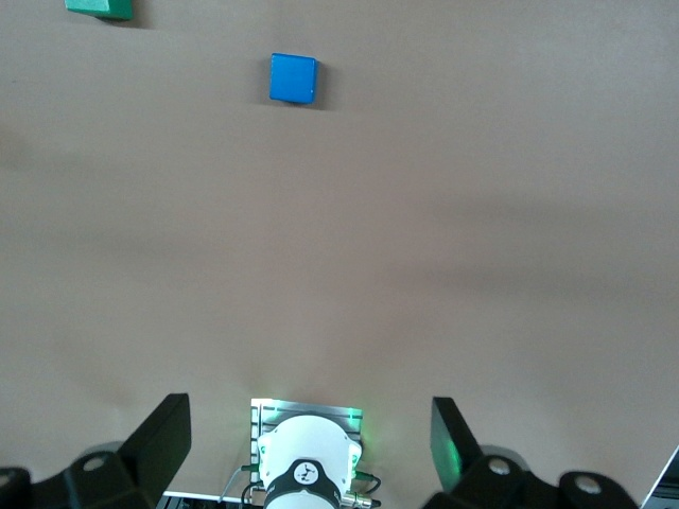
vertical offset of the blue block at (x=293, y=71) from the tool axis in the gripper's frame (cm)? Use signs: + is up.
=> 23.5
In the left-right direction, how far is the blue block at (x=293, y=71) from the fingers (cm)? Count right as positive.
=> -4.2
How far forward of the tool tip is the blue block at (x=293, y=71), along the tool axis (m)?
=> 0.335
